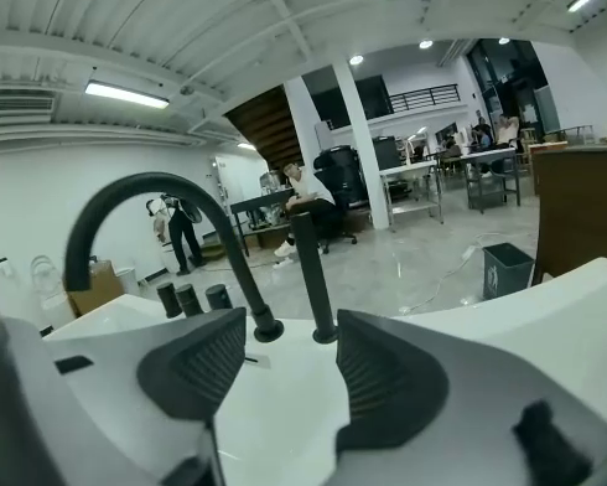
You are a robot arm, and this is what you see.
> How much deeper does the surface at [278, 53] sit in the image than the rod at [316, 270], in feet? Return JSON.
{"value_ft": 6}
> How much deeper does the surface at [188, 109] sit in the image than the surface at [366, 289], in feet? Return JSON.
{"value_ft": 4}
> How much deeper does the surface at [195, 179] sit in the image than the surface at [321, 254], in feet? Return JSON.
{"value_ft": 5}
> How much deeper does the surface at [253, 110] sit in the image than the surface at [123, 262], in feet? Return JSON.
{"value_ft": 3}
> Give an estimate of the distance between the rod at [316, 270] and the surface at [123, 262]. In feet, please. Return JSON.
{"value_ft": 12}
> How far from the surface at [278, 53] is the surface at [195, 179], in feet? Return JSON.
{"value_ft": 11}
